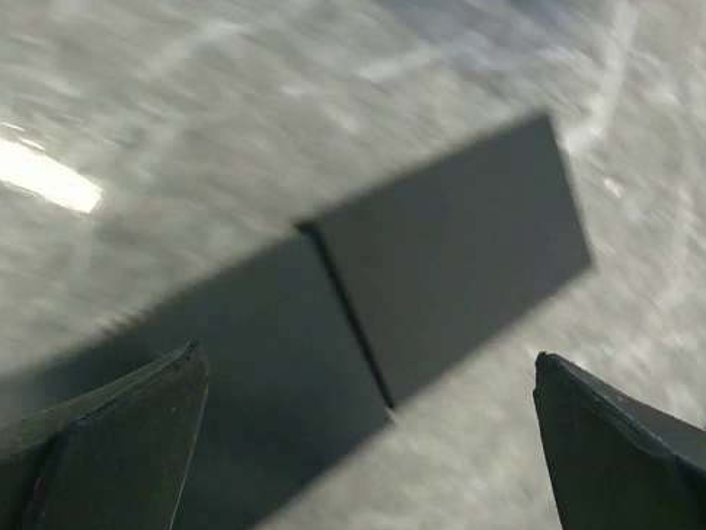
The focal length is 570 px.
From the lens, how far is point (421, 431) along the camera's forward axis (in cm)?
30.0

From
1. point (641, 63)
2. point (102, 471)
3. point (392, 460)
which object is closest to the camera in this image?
point (102, 471)

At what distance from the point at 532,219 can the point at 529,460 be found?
0.493ft

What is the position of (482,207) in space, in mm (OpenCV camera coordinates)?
(66, -29, 288)

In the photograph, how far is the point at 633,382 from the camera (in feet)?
1.28

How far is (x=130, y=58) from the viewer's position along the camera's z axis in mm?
233

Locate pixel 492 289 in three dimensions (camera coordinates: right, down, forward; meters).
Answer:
(0.073, 0.013, 0.291)

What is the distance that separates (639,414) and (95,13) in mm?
232

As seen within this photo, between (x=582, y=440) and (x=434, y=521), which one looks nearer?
(x=582, y=440)

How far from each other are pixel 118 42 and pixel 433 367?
19.2cm

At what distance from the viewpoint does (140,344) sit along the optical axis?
20.9 cm

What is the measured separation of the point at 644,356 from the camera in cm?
39.5

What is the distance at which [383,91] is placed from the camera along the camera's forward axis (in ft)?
0.95

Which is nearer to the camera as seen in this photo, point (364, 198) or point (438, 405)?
point (364, 198)

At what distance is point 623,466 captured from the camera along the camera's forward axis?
8.8 cm

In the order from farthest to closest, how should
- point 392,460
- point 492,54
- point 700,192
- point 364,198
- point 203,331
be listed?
point 700,192
point 492,54
point 392,460
point 364,198
point 203,331

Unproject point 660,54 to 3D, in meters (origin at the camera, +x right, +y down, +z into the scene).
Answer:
(0.222, -0.152, 0.402)

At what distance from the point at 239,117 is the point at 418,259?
102 mm

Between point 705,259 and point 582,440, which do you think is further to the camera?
point 705,259

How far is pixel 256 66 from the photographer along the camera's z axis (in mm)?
258

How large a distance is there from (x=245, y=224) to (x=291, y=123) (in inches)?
2.05

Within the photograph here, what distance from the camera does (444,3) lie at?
30.8cm

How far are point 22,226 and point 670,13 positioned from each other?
437 millimetres
